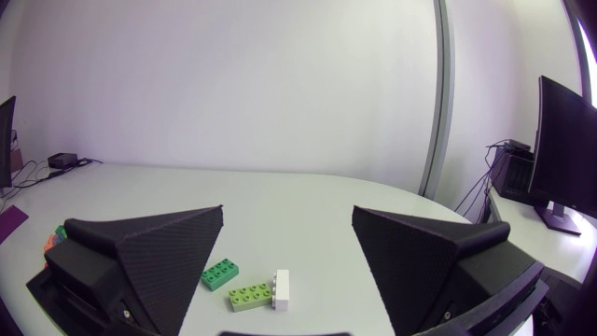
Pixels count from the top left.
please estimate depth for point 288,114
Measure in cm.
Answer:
77.4 centimeters
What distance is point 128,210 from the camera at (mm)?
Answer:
446 millimeters
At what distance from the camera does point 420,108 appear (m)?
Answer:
0.794 meters
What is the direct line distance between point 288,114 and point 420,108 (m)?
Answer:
0.580 meters
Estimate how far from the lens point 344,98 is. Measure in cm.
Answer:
76.8 centimeters
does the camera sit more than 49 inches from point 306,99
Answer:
No
